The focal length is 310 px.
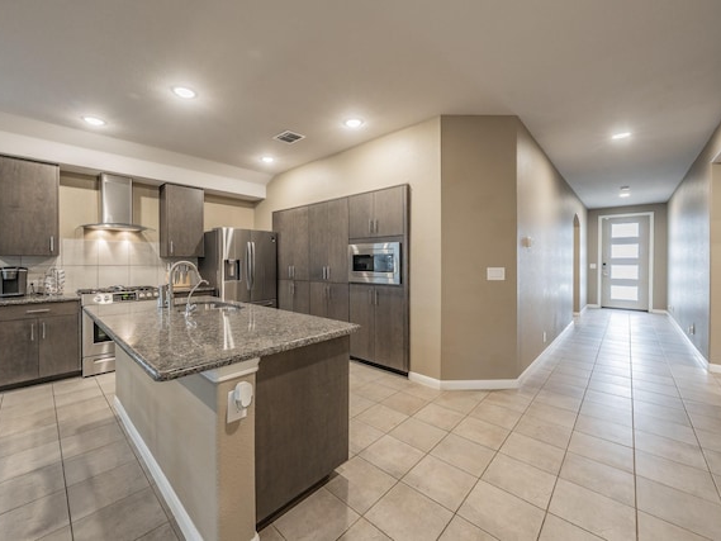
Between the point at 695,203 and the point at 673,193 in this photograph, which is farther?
the point at 673,193

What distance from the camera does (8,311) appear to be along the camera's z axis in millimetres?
3017

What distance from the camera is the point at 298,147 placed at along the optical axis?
4035 millimetres

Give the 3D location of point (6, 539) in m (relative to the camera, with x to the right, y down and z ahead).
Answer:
(-1.71, 1.29, 1.44)

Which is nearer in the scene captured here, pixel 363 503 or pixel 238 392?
pixel 238 392

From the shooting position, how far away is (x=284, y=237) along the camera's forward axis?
4.95 meters

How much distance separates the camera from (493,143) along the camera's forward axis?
323 cm

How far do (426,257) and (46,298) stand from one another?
411cm

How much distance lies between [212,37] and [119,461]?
2.88 m

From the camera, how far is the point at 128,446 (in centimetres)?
219

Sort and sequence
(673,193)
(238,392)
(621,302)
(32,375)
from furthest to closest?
(621,302)
(673,193)
(32,375)
(238,392)

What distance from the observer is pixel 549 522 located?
1.63 metres

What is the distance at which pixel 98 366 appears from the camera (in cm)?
356

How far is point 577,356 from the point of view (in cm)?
443

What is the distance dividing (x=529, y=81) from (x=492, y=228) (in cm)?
128

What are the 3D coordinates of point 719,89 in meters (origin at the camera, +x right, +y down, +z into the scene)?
(3.07, -1.56, 2.82)

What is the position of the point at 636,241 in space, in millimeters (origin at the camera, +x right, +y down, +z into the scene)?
(6939, -740, 8206)

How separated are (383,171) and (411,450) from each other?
2.86 meters

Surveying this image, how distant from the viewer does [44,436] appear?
2298 millimetres

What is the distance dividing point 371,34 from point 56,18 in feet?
6.38

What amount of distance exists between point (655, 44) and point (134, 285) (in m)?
5.85

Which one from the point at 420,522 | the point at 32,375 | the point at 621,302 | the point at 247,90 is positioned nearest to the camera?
the point at 420,522
